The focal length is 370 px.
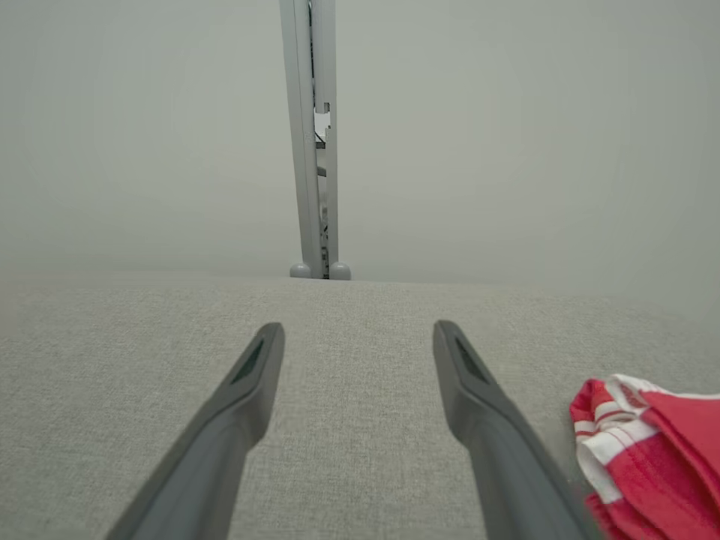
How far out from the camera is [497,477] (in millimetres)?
64

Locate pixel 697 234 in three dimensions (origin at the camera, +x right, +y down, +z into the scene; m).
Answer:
(0.534, -0.057, 0.585)

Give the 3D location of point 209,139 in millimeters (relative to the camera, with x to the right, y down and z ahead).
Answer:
(-234, -203, 585)

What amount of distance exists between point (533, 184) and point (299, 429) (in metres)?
0.533

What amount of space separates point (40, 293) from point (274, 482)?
12.71 inches

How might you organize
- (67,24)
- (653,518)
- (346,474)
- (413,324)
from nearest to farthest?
(653,518) < (346,474) < (413,324) < (67,24)

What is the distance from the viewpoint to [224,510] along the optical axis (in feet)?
0.201

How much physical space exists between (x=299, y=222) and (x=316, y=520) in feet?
1.741

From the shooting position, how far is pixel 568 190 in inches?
22.94

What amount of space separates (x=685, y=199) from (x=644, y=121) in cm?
14.4

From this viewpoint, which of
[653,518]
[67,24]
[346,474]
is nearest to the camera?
[653,518]

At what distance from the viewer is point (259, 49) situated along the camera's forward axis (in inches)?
20.88

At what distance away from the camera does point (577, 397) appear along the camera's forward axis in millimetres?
219

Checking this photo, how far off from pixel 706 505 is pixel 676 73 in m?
0.583

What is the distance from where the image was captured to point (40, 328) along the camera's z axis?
0.286m

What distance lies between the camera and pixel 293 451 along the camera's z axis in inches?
7.64

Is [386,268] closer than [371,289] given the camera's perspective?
No

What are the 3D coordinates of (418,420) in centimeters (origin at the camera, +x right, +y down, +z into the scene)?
(3.5, 9.0, 21.7)

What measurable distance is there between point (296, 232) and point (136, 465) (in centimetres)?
50.2

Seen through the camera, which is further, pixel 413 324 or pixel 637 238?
pixel 637 238

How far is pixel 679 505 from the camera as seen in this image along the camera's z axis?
0.412 feet

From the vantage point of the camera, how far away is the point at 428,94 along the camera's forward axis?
54.7 centimetres

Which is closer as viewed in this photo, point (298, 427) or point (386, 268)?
point (298, 427)
